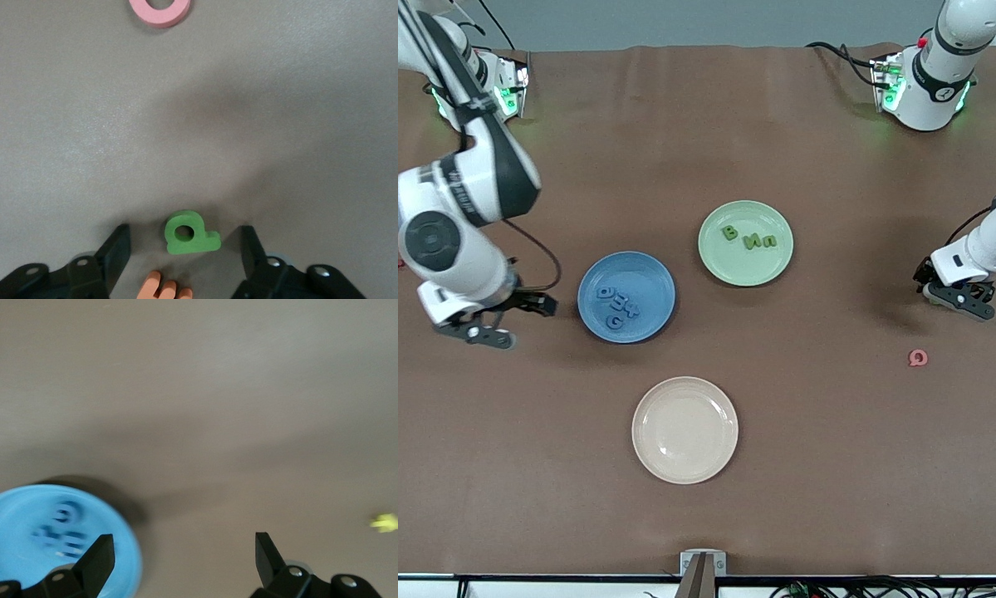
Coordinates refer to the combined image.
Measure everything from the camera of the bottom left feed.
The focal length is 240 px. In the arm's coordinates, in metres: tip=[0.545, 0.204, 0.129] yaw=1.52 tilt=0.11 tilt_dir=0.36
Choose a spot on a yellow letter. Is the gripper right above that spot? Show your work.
Yellow letter: pixel (384, 523)
Spot straight below the gripper: (185, 474)
Gap right in the picture ~ 0.270 m
Gap up in the picture ~ -0.076 m
Picture right, in the arm's axes = (cos(yaw), sin(yaw)) = (cos(1.52), sin(1.52)) = (0.051, 0.999)
Picture up, in the arm's axes = (-sin(yaw), cos(yaw)) = (-0.999, 0.051)
Move = gap right * picture right + gap up * picture up = 0.270 * (0.051, 0.999) + (-0.076) * (-0.999, 0.051) = (0.090, 0.266) m
New position = tip + move = (0.545, 0.204) + (0.090, 0.266) = (0.635, 0.470) m
Length of the move = sqrt(0.090**2 + 0.266**2) = 0.281 m
Lined up (within 0.02 m)? 0.281 >= 0.02, so no
